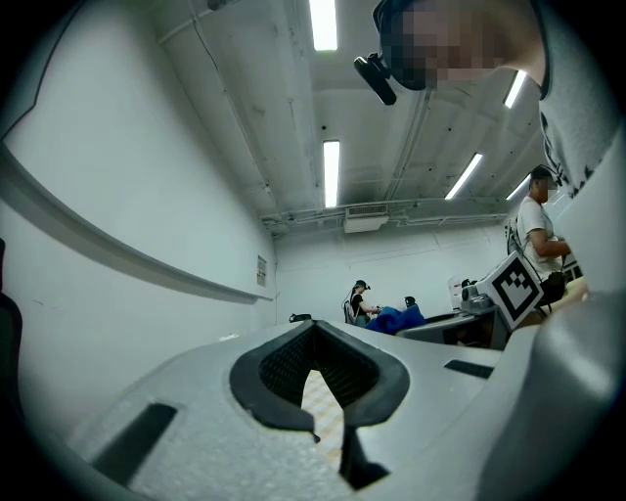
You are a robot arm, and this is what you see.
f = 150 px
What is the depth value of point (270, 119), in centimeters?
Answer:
The camera is 154.1 centimeters from point (270, 119).
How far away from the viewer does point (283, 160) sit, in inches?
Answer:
Somewhere near 84.6 inches.
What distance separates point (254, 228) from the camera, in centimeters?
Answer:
267.3 centimeters or so.
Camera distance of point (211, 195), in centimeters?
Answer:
Roughly 149.9 centimeters from the viewpoint.
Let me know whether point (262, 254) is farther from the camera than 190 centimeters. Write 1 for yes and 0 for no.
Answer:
1
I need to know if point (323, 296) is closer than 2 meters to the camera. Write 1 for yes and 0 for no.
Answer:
0
